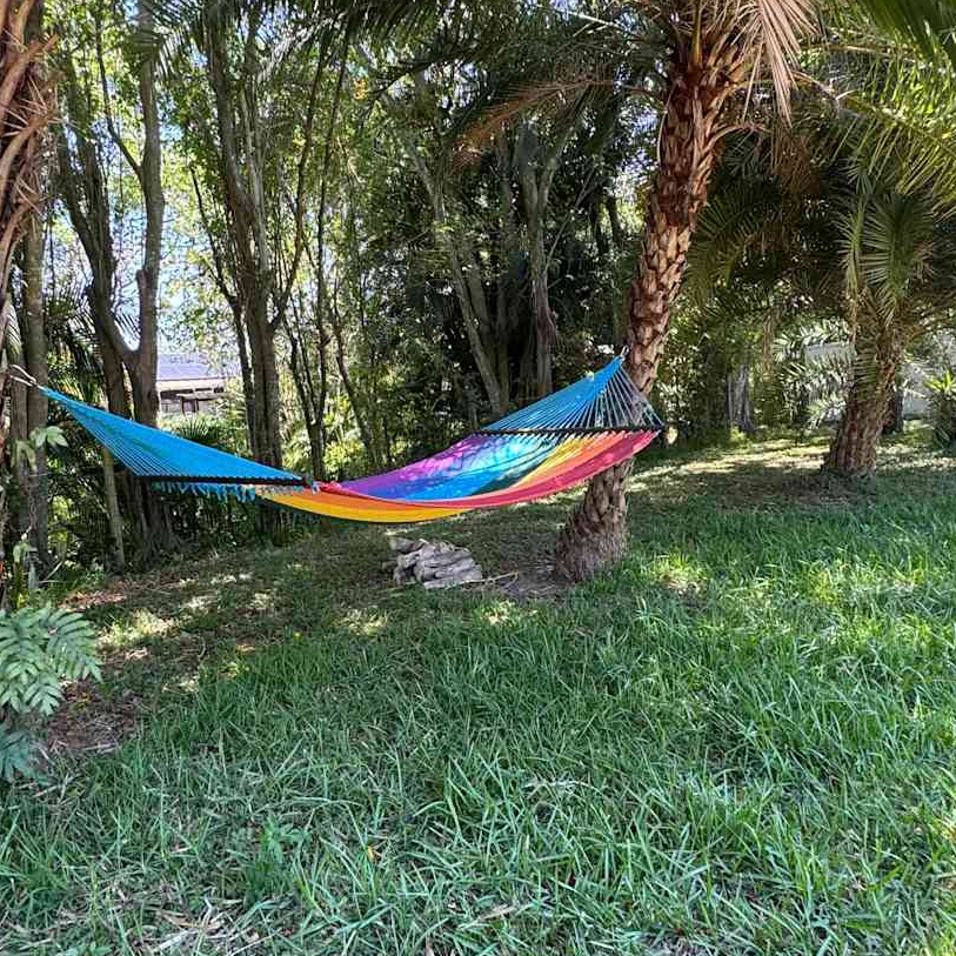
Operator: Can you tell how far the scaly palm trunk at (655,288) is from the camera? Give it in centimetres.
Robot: Approximately 479.9 centimetres.
